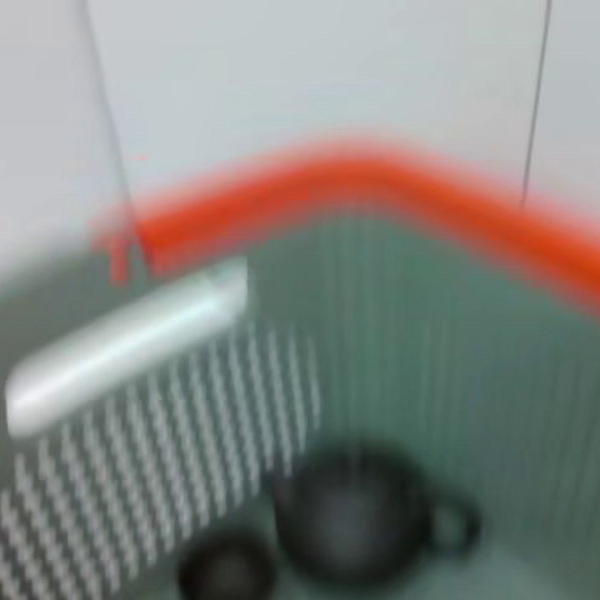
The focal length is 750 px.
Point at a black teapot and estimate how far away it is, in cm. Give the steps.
Pixel: (358, 509)
Opposite edges: (280, 541), (434, 487)
Span in the image = sqrt((434 - 280)**2 + (541 - 487)**2) = 163 px
Actual span ~ 8.9 cm
Distance = focal length * actual span / span in the image = 750 * 8.9 / 163 = 41.0 cm
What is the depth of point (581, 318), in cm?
30.5
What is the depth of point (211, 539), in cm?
40.1
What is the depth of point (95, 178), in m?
0.62
